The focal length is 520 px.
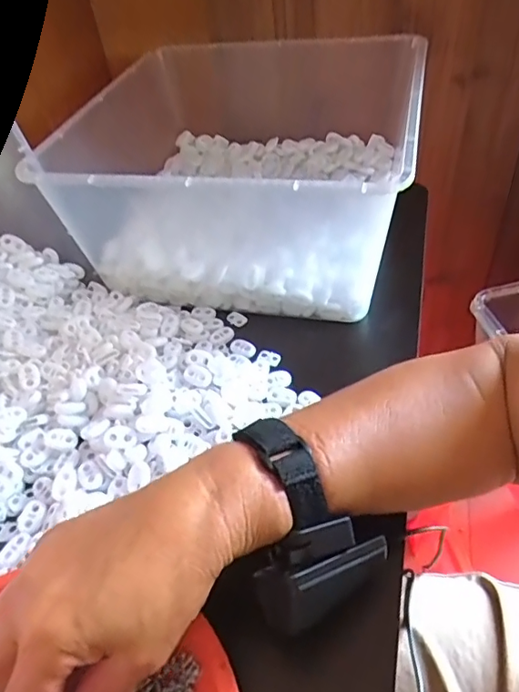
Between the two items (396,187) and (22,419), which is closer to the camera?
(396,187)

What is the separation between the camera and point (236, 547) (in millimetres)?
245

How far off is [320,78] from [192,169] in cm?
17.9

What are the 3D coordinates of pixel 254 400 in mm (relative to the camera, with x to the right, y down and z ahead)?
(-4, 41, 390)

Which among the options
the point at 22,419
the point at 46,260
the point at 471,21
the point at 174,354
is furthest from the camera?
the point at 471,21

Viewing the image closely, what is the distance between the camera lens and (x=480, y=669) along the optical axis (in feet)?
1.271

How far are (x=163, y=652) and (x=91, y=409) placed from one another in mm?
204

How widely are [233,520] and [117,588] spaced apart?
0.058m

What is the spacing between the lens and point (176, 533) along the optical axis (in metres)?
0.233

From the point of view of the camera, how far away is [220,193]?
370 mm

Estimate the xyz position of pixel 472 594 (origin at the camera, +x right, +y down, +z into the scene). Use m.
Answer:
(0.180, 0.210, 0.440)

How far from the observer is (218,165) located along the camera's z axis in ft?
1.932

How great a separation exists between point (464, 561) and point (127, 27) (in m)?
0.940

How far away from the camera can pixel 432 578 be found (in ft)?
1.488

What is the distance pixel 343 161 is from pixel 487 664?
1.542 feet

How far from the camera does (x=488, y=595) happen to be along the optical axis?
0.435m

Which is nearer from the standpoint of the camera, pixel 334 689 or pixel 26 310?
pixel 334 689

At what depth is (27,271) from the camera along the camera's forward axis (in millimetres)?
455

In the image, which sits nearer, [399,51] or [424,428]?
[424,428]

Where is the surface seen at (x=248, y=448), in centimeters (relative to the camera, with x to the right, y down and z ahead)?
(-0.6, 5.3, 26.8)

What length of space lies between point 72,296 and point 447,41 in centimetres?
47.5

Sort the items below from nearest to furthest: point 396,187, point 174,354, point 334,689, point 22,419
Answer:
point 334,689 < point 396,187 < point 22,419 < point 174,354

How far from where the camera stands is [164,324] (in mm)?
445
